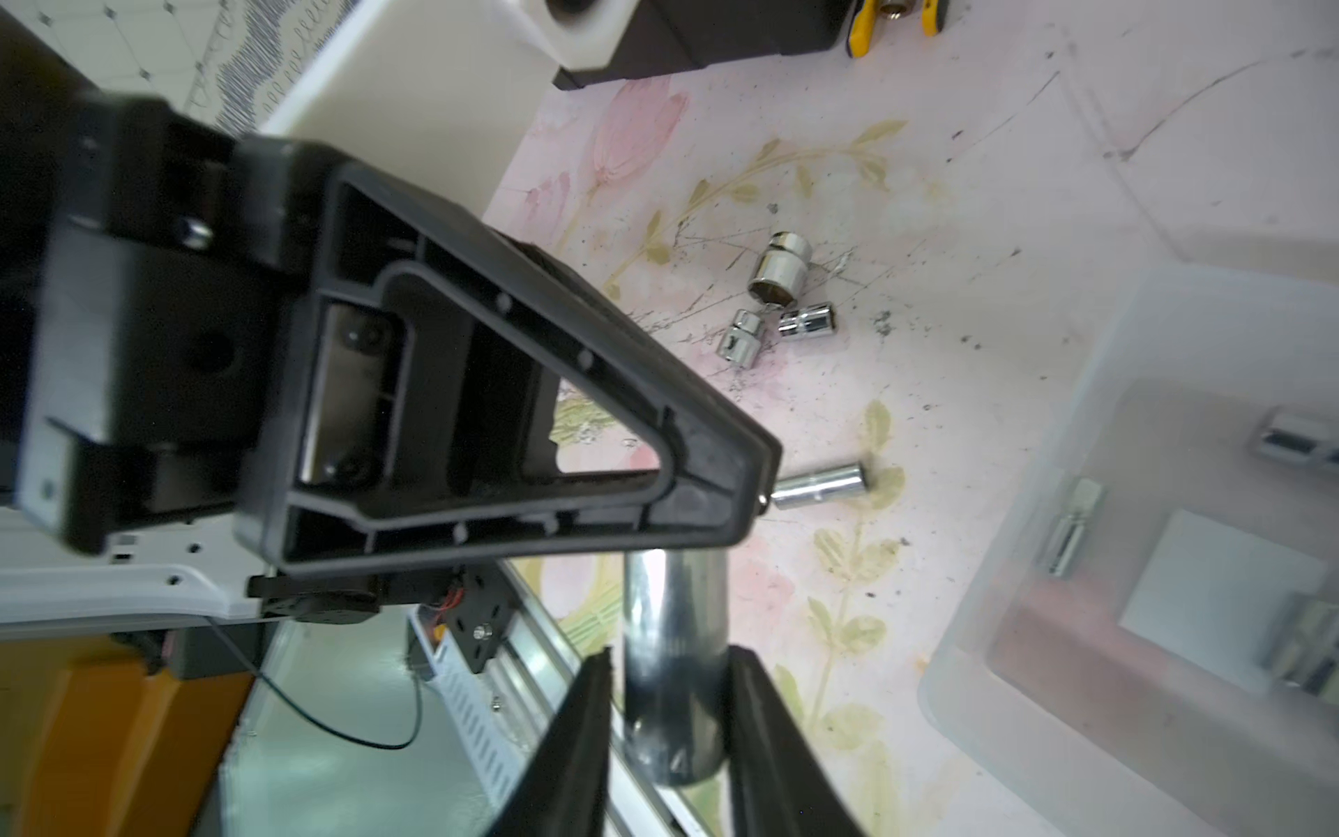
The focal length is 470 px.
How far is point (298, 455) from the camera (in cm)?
8.0
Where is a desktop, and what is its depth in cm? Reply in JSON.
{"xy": [1005, 182], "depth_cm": 23.0}
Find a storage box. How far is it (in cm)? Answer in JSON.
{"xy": [1052, 506], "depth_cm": 19.3}
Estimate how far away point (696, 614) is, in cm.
8.1
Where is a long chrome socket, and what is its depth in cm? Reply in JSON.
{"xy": [672, 625], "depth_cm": 8.1}
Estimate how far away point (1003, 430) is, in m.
0.21
